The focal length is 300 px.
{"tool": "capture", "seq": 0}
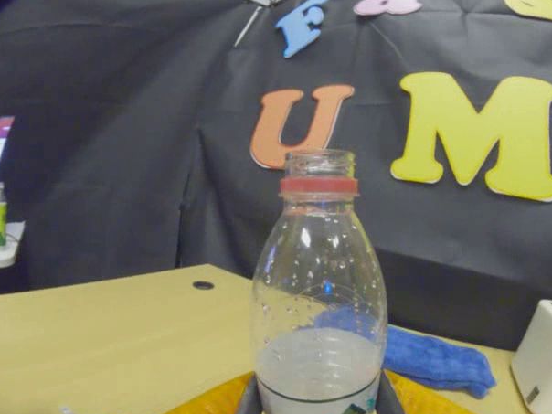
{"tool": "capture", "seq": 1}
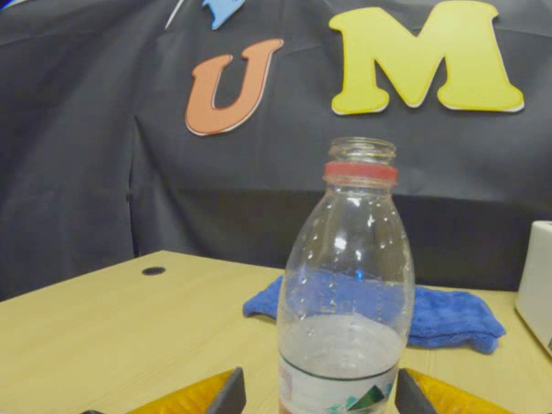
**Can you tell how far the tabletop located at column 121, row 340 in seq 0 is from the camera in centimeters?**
37.4 cm

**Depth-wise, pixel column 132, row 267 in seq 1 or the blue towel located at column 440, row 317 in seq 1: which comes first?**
The blue towel located at column 440, row 317 in seq 1

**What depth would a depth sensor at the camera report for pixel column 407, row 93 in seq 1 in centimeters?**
43.0 cm

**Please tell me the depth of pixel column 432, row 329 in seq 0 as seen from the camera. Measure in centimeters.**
48.2 cm

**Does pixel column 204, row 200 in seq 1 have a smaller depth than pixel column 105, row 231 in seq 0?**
Yes

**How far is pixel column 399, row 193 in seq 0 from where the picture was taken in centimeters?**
55.5 cm

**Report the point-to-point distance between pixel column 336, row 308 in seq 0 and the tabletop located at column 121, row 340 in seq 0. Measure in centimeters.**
43.8 cm

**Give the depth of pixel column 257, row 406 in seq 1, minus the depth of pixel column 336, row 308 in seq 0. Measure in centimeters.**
10.3 cm

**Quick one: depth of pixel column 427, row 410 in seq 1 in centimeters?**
7.5 cm

